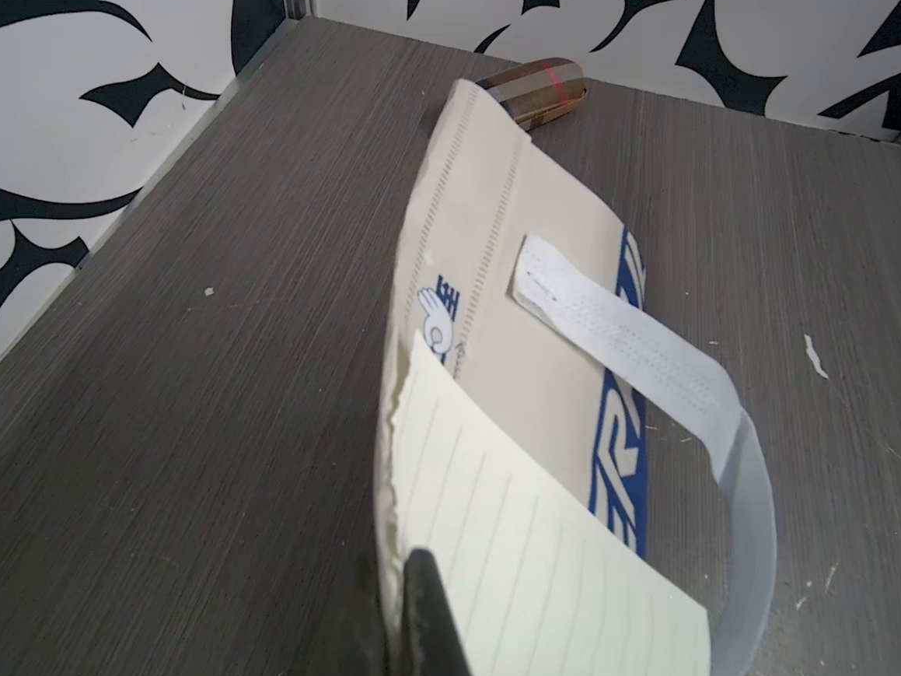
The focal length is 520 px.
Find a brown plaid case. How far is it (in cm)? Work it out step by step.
Pixel: (539, 93)
Endpoints: (523, 63), (549, 121)
Size in the image = sqrt((549 - 523)**2 + (121 - 63)**2) = 64 px
Actual size ~ 6.1 cm
Depth = focal length * actual size / size in the image = 520 * 6.1 / 64 = 49.6 cm
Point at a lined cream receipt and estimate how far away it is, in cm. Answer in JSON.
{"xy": [552, 614], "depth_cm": 11.9}
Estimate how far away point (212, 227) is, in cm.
45.4
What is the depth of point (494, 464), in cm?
12.8
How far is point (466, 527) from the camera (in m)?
0.11
